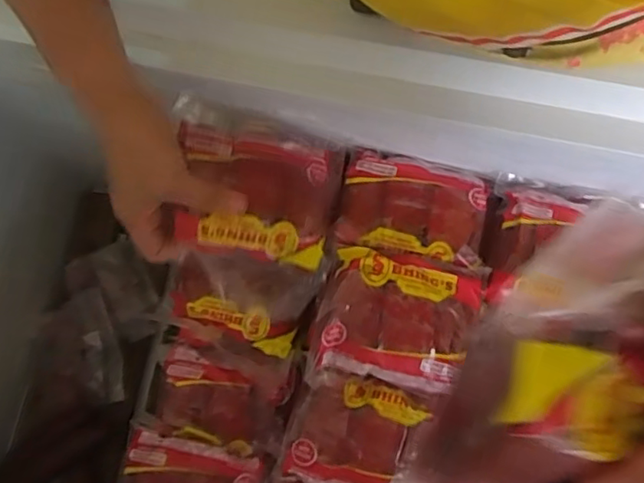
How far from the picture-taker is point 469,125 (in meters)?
0.47

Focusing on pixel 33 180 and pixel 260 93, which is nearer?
pixel 260 93

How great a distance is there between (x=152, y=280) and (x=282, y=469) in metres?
0.42

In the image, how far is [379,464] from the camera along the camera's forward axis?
0.46 meters

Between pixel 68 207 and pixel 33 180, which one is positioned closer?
pixel 33 180

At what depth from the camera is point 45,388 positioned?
0.79m

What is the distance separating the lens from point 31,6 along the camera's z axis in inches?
13.95

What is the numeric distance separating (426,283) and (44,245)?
566mm

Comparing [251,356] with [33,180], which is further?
[33,180]

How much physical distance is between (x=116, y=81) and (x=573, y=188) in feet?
1.18

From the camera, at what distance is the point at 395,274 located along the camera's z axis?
448mm

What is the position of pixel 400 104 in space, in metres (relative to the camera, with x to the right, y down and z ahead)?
(0.064, -0.111, 0.469)

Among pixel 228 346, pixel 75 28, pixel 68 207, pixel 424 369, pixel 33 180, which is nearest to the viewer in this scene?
pixel 75 28

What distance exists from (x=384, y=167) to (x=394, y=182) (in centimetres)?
1.6

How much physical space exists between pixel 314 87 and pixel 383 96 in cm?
5.6

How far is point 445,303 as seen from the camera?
446 millimetres

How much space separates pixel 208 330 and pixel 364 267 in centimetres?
15.7

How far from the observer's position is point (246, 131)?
0.46m

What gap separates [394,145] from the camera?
0.48 m

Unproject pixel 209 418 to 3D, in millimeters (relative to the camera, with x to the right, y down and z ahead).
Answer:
(-100, 159, 529)

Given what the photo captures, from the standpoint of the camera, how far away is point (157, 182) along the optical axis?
403mm

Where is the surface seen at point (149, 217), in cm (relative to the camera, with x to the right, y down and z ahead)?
(-12.3, -1.7, 42.0)

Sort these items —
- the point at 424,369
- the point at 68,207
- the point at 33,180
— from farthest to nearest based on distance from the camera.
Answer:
1. the point at 68,207
2. the point at 33,180
3. the point at 424,369
